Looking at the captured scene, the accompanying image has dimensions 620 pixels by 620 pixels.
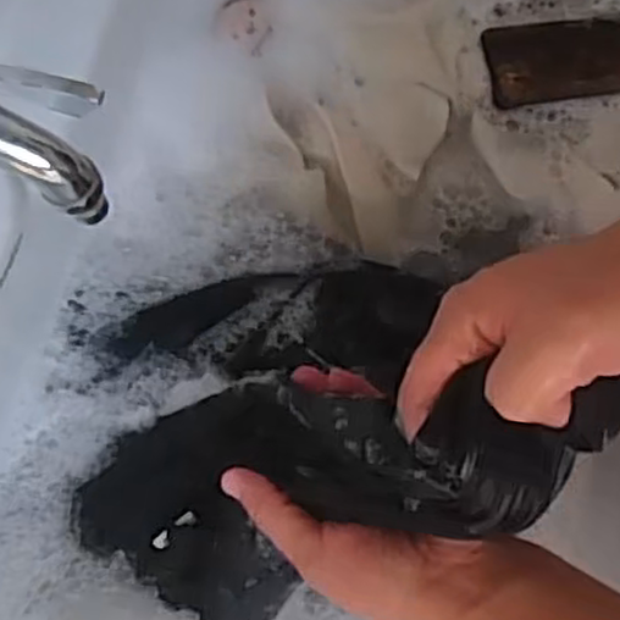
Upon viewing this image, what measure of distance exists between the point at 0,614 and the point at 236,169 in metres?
0.32

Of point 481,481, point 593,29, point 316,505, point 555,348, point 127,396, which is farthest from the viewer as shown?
point 593,29

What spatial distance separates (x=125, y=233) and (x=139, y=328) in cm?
6.6

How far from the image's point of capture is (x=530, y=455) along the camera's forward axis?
338 millimetres

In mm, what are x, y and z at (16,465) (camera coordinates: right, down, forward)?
(-187, 99, 561)

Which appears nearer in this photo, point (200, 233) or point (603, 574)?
point (603, 574)

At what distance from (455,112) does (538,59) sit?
68mm

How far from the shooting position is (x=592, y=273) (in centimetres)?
31.6

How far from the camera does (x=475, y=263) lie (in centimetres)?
60.0

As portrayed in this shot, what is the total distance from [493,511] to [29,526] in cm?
33.6

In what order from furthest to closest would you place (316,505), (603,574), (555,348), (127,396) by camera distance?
(127,396) → (603,574) → (316,505) → (555,348)

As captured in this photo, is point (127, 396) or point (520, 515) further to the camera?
point (127, 396)

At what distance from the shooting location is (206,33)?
23.68 inches

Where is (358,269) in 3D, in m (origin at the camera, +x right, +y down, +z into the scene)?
(0.032, -0.028, 0.593)

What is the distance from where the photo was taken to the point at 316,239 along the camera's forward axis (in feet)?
1.97

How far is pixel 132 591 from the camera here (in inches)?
21.76

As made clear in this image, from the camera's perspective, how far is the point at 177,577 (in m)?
0.53

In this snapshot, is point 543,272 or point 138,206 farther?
point 138,206

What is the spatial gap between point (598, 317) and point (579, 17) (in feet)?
1.36

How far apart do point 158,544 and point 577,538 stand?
237 mm

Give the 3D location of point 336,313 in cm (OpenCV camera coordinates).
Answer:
(1.6, 0.1, 57.4)

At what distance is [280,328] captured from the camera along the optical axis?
57.1 cm

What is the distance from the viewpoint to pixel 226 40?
1.972 ft
